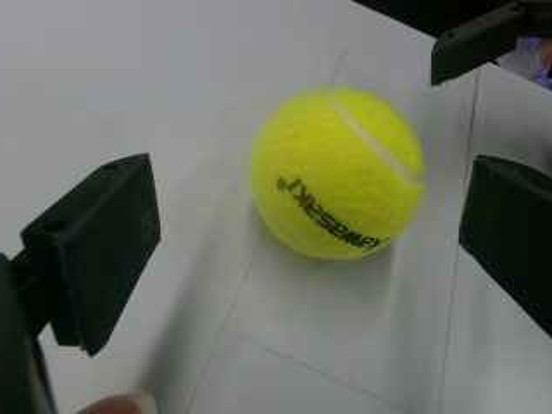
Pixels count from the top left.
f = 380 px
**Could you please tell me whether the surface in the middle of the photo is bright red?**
No, the surface is a pale whitish grey.

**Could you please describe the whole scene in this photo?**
A bright yellow-green tennis ball with a white seam and dark lettering rests on a pale surface marked with thin lines. Dark gripper fingers reach in from the left, right and upper right around it. A fingertip shows at the bottom edge, and part of a dark area is visible at the top right.

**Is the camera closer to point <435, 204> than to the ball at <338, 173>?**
No.

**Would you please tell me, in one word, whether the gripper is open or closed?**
Open

